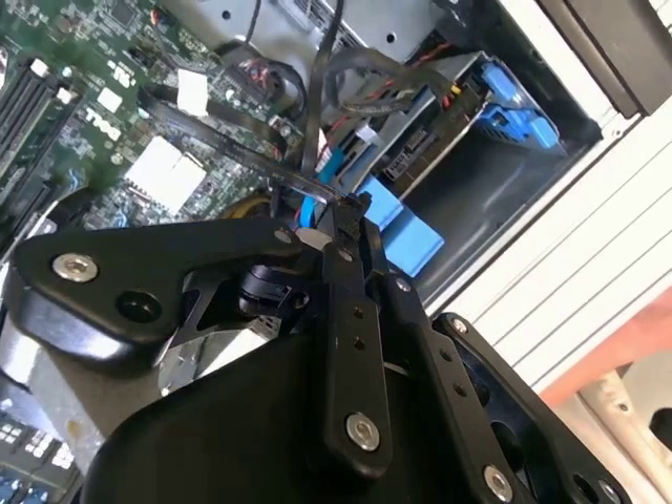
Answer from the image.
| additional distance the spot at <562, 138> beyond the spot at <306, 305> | 3.8 inches |
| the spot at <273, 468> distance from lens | 2.4 inches |
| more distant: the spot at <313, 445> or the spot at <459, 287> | the spot at <459, 287> |
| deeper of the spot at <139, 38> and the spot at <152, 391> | the spot at <139, 38> |
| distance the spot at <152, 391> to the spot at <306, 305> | 1.7 inches |
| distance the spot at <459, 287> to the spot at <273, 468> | 6.5 inches |
